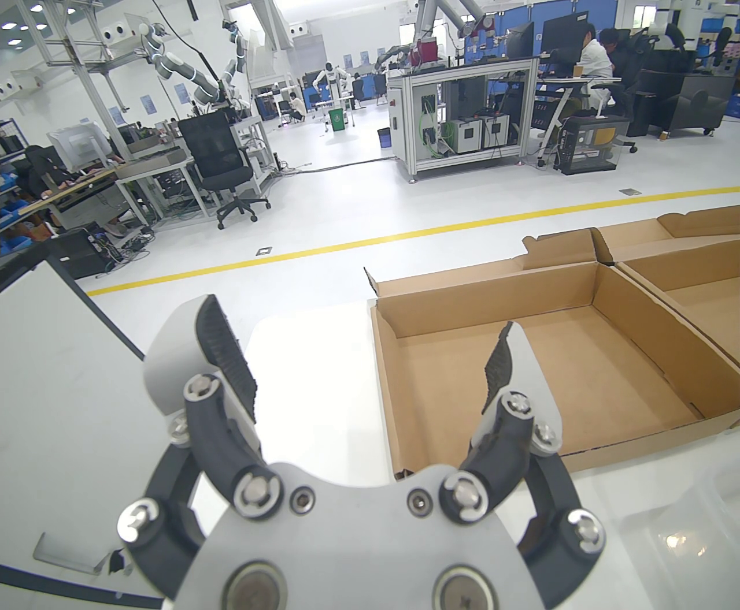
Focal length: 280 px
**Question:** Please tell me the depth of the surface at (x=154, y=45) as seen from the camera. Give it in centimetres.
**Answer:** 246 centimetres.

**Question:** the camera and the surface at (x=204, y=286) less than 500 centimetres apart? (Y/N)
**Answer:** Y.

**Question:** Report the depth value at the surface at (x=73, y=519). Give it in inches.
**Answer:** 14 inches.

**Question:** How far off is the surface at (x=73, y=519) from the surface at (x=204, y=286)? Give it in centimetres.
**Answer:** 190 centimetres.

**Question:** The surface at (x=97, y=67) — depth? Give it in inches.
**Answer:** 121 inches.

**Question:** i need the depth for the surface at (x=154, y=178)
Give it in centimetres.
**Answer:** 340 centimetres.

